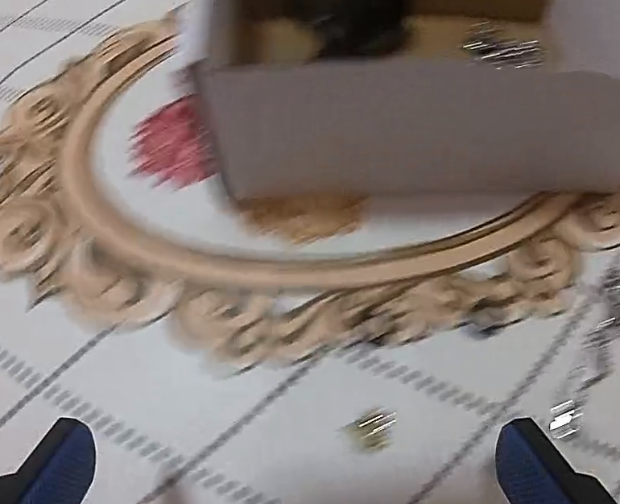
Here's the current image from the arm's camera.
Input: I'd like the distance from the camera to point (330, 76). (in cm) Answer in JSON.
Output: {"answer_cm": 12.9}
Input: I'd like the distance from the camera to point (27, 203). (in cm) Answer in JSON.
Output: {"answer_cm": 19.0}
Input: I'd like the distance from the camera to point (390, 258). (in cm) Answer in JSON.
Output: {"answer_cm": 17.6}
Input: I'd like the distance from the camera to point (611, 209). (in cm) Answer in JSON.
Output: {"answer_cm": 18.5}
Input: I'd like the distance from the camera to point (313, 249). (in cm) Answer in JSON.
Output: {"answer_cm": 17.8}
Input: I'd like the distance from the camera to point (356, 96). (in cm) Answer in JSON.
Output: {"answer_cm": 13.6}
